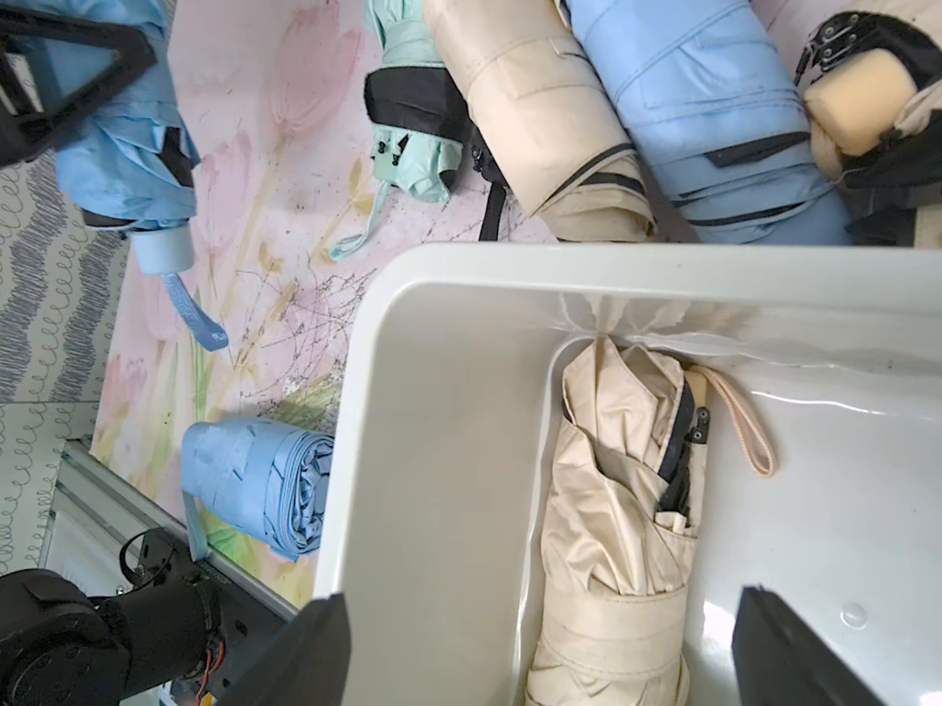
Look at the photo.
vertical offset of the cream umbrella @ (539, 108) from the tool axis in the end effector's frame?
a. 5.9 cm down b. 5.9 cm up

b. 5.9 cm up

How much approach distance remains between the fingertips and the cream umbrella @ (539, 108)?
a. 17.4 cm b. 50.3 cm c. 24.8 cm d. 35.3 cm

a. 17.4 cm

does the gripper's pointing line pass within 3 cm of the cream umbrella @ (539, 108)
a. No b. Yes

a. No

